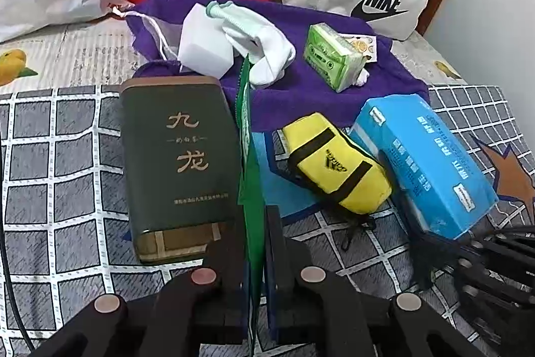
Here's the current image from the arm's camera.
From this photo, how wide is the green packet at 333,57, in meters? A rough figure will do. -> I'd say 0.05 m.
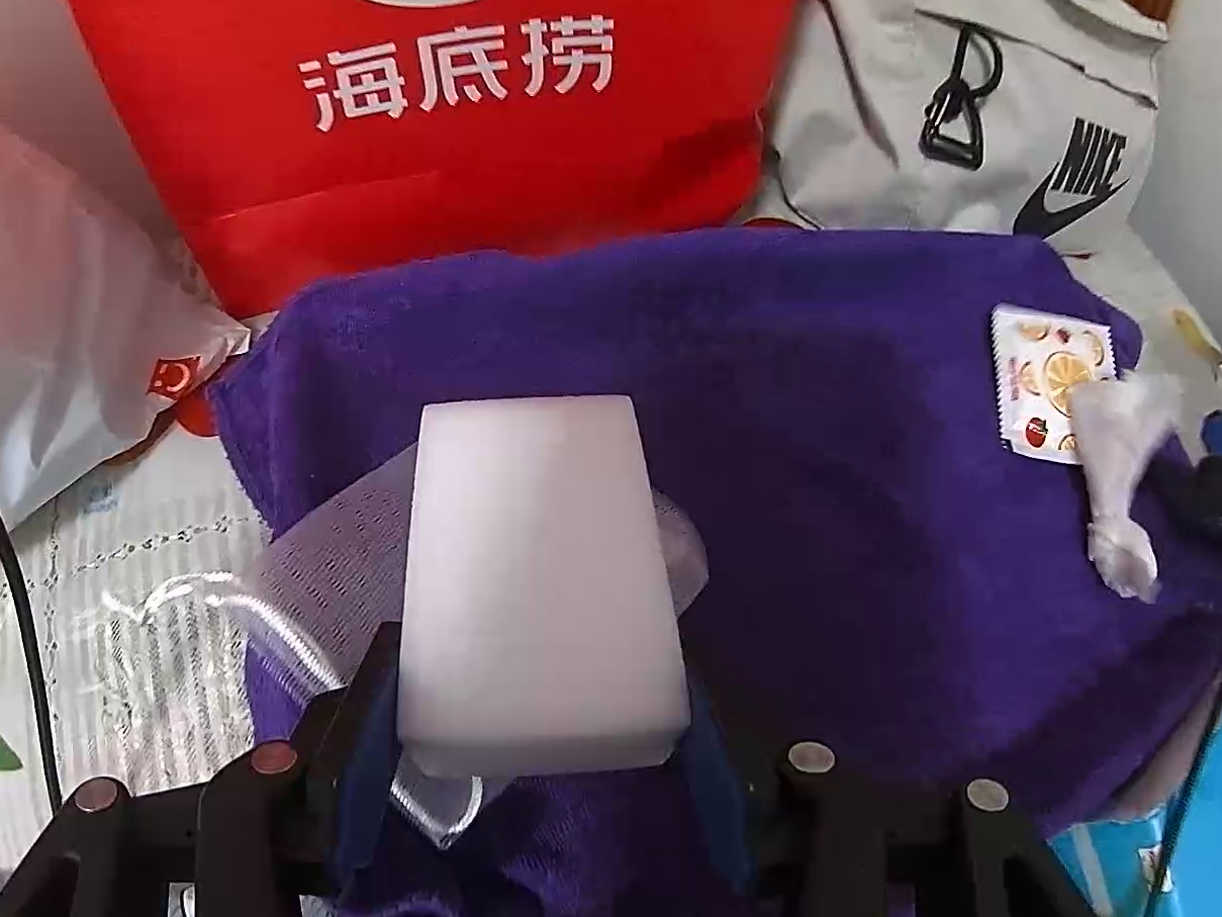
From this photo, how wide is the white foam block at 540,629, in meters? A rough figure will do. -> I'd say 0.05 m.
